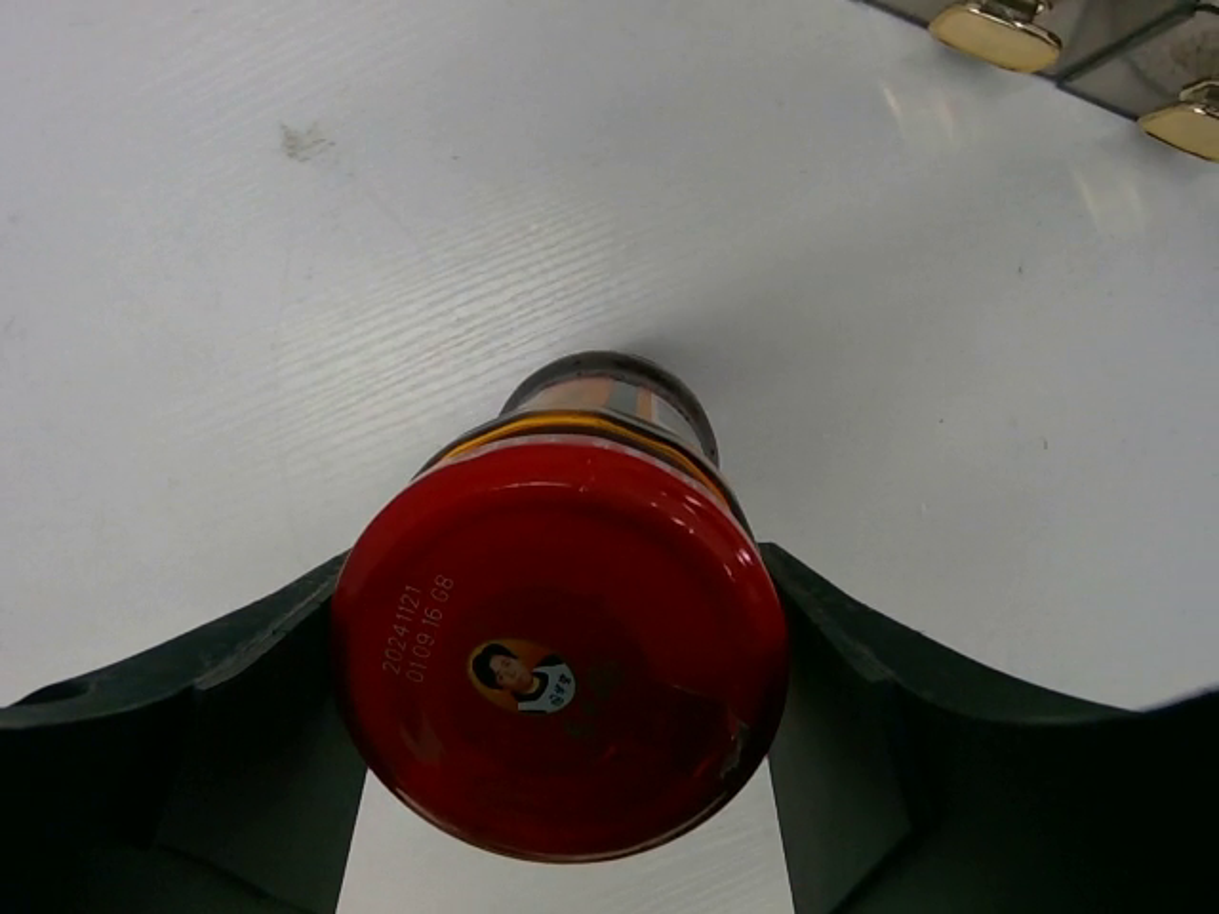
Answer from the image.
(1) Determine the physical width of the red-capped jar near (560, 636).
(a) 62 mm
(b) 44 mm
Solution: (a)
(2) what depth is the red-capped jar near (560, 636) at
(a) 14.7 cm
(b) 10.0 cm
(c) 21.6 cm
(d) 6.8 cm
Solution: (b)
